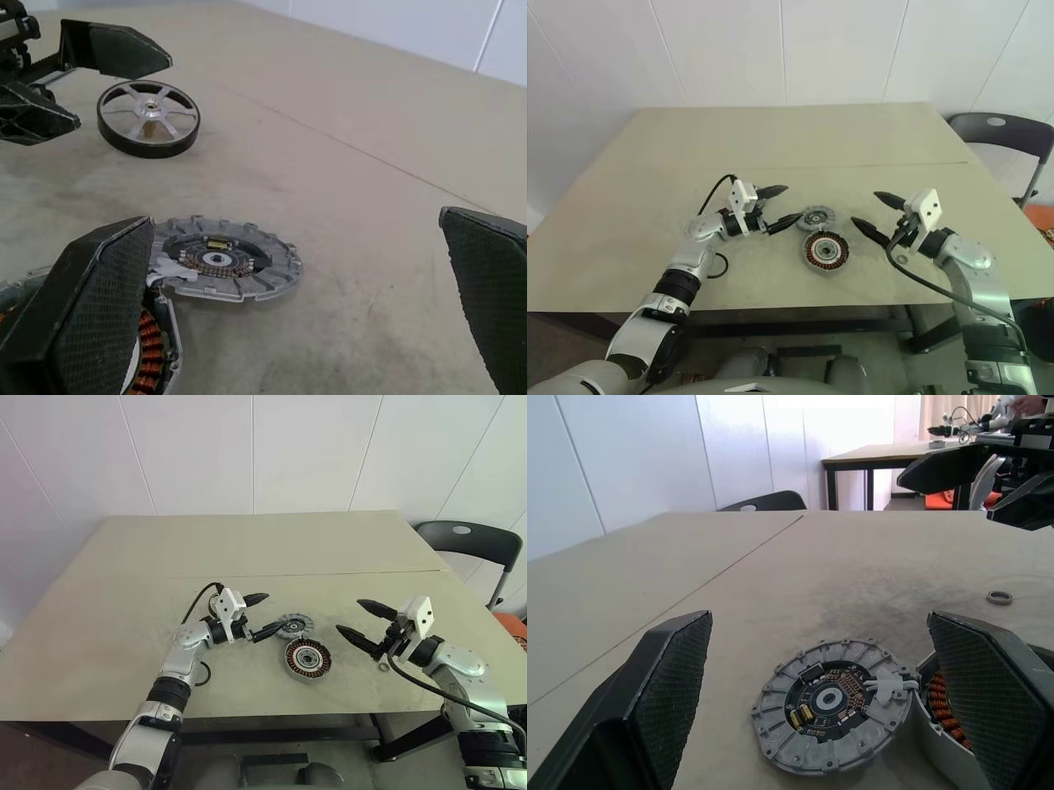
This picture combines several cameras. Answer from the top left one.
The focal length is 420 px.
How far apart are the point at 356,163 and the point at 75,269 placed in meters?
0.313

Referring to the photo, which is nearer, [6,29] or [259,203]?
[6,29]

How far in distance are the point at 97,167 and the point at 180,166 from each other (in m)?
0.060

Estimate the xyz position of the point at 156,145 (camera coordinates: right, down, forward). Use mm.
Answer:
(-78, -38, 310)

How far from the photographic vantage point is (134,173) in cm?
30.3

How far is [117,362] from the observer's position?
0.077 meters

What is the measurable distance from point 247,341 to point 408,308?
89mm

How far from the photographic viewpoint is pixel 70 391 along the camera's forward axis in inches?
2.40

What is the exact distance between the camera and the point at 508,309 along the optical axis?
0.075 metres

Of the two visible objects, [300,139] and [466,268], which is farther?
[300,139]

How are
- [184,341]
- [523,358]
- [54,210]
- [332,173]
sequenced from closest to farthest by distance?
1. [523,358]
2. [184,341]
3. [54,210]
4. [332,173]

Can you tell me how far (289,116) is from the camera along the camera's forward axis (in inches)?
16.54

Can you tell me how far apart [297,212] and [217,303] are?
0.101 meters

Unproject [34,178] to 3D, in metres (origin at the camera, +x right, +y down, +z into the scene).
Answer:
(-0.153, -0.013, 0.279)

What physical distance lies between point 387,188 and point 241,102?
0.182 metres

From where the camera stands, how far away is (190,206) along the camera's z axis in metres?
0.282

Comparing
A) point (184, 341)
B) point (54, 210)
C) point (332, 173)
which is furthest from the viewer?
point (332, 173)

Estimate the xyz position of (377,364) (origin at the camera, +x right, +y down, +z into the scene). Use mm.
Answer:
(52, 77, 193)

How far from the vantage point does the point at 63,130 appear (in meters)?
0.193

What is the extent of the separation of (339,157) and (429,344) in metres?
0.191

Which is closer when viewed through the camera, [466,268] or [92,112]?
[466,268]

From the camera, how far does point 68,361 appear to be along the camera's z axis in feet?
0.197

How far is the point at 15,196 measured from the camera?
0.856 ft
